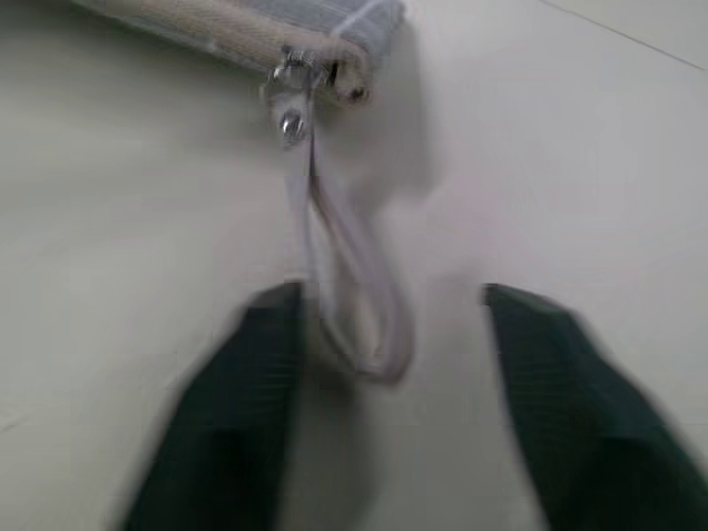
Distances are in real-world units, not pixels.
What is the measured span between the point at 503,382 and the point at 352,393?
0.095 feet

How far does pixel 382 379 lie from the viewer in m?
0.089

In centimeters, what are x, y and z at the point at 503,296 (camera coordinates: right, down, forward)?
(3.0, 0.6, 8.7)

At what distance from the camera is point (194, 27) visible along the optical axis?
4.53 inches

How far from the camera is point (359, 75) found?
0.109 metres

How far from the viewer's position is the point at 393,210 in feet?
0.401

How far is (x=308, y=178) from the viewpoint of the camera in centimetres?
10.3

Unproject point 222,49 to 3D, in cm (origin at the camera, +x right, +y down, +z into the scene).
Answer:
(-3.5, -5.8, 11.6)

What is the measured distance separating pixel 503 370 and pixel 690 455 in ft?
0.097

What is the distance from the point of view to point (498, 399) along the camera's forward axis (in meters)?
0.086

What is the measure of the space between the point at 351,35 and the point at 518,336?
8.4 centimetres

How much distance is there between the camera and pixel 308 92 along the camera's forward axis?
104 millimetres

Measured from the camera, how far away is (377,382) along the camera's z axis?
88mm

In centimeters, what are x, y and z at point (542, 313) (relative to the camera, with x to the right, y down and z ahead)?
(3.3, 0.8, 7.8)

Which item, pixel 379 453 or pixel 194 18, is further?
pixel 194 18

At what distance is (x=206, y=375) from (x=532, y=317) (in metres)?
0.057

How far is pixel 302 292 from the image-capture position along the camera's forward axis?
8.3 centimetres

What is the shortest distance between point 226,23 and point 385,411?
103mm

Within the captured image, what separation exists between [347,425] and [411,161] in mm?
84
